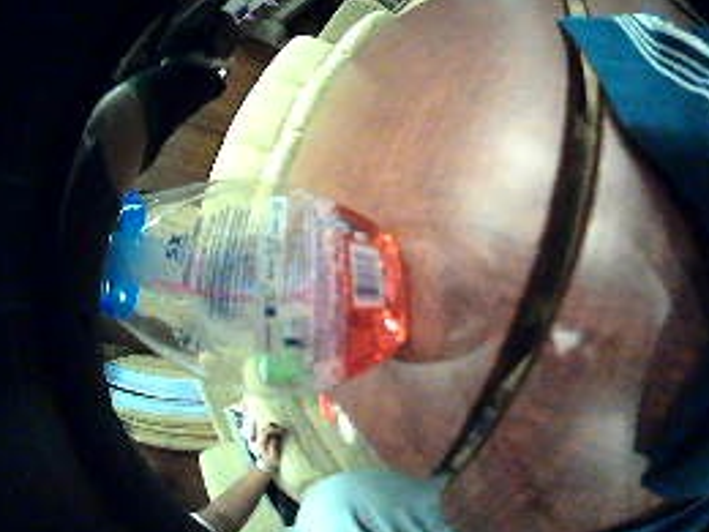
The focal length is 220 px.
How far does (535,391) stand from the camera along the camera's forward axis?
0.064m

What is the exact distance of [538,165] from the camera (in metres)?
0.070

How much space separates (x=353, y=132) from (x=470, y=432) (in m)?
0.330

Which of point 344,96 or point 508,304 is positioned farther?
point 344,96

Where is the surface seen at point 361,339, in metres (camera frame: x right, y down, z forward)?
(0.002, 0.035, 0.105)

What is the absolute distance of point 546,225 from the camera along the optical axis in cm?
6.8

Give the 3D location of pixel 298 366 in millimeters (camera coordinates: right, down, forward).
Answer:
(-24, 39, 82)

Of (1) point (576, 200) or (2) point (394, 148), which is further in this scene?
(2) point (394, 148)

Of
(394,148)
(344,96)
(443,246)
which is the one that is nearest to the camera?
(443,246)

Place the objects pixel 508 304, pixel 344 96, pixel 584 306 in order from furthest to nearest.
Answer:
pixel 344 96, pixel 508 304, pixel 584 306

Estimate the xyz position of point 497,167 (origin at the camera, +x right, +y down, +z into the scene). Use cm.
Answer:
(7.1, -5.1, 9.0)

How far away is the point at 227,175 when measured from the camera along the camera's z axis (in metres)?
1.070

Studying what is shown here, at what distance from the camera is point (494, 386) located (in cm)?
8.5

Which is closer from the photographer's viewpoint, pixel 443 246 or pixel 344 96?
pixel 443 246

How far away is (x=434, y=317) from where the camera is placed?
0.385 ft

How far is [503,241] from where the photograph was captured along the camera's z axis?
3.39 inches

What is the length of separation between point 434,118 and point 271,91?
1.252 metres

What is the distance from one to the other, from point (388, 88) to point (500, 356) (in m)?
0.293

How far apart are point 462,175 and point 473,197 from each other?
0.058ft

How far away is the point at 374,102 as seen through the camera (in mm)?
234

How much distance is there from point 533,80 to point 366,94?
26.3cm

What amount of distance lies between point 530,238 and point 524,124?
6.4 centimetres

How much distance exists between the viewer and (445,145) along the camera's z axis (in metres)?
0.124
